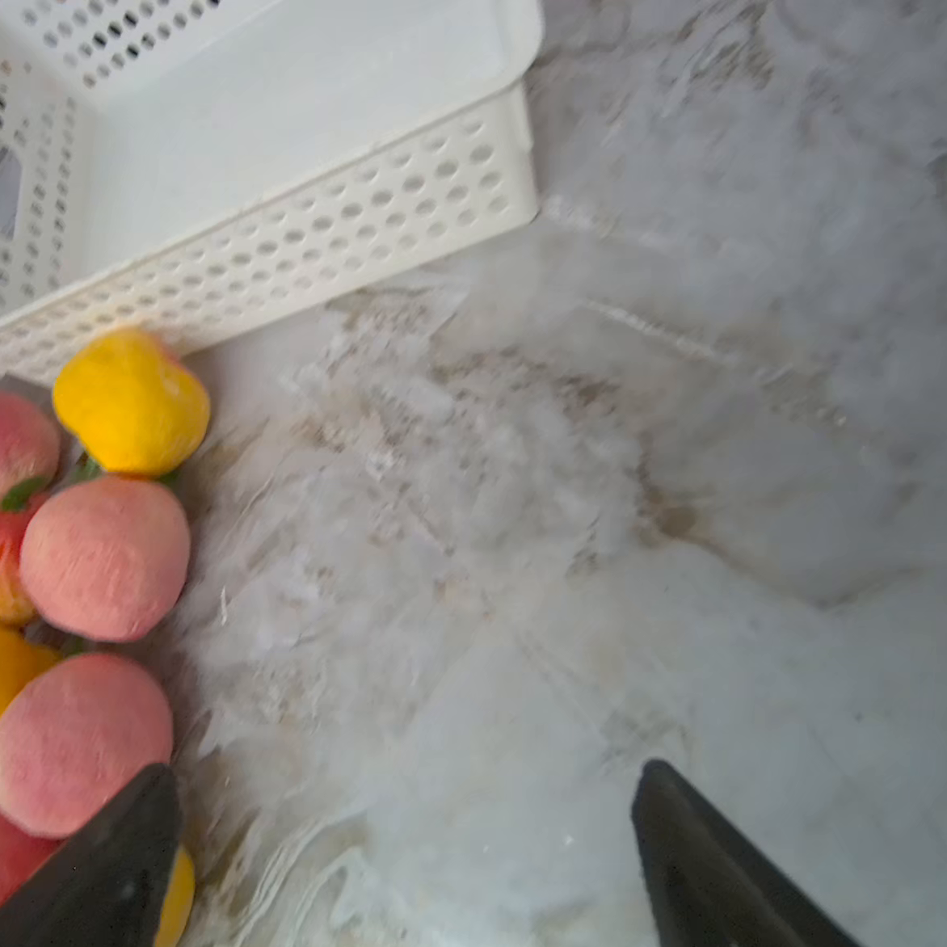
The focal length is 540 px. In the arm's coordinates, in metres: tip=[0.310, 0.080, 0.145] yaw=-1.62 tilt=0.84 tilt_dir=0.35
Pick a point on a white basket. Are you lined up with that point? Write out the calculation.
White basket: pixel (259, 153)
Spot straight below the gripper: (545, 721)
Gap right in the picture ~ -0.156 m
Gap up in the picture ~ 0.304 m
Picture right, in the arm's axes = (cos(yaw), sin(yaw)) = (cos(-1.62), sin(-1.62)) = (-0.049, -0.999)
Picture up, in the arm's axes = (-sin(yaw), cos(yaw)) = (0.999, -0.049)
Move = gap right * picture right + gap up * picture up = -0.156 * (-0.049, -0.999) + 0.304 * (0.999, -0.049) = (0.311, 0.141) m
New position = tip + move = (0.310, 0.080) + (0.311, 0.141) = (0.621, 0.221) m
Distance to move = sqrt(0.311**2 + 0.141**2) = 0.341 m
Lined up (within 0.02 m)? 0.341 >= 0.02, so no
